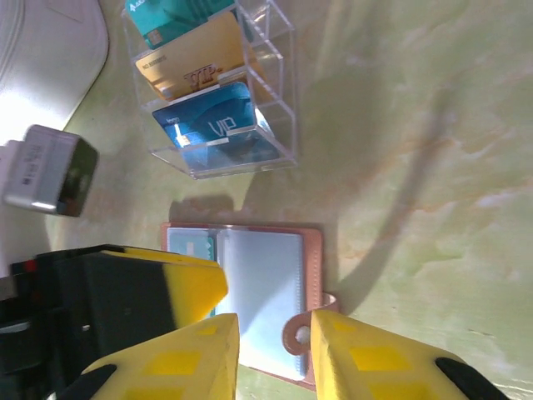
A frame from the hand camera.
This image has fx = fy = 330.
Is the gold card near 187,70 to the left of the tool center point of the end effector?
yes
Estimate from the photo: is the blue card near 212,125 within 6 cm of the gripper's fingertips in a straight line?
no
